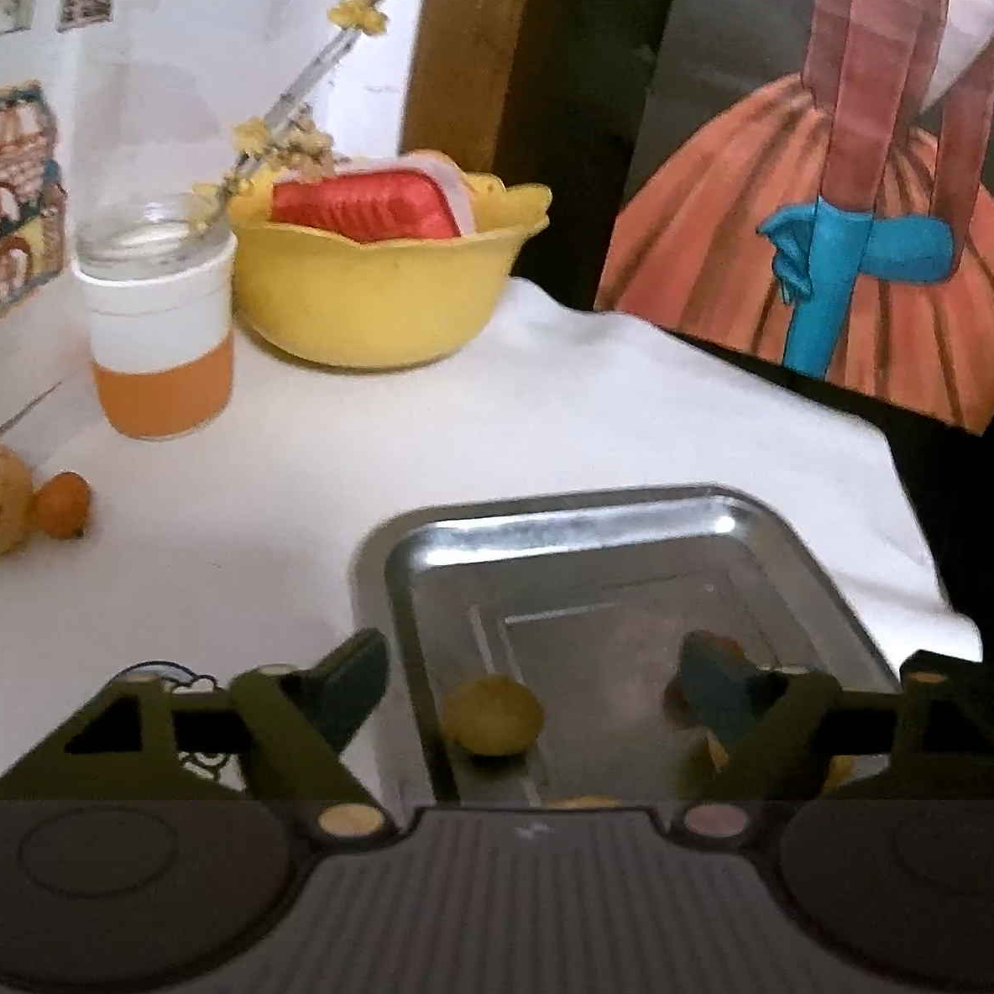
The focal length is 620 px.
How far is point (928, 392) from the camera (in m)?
0.720
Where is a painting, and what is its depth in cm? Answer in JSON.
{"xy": [26, 257], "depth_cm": 19.7}
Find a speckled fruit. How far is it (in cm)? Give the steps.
Position in the image: (493, 715)
Edges: (443, 716), (544, 716)
Span in the image = 544 - 443 = 101 px
Real span ≈ 3.3 cm
Depth = focal length * real span / span in the image = 620 * 3.3 / 101 = 20.3 cm
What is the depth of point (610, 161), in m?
0.622
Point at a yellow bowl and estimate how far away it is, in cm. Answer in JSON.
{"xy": [329, 299], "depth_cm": 30.0}
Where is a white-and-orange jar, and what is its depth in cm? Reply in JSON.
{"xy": [152, 272], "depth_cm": 22.4}
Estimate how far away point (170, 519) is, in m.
0.245
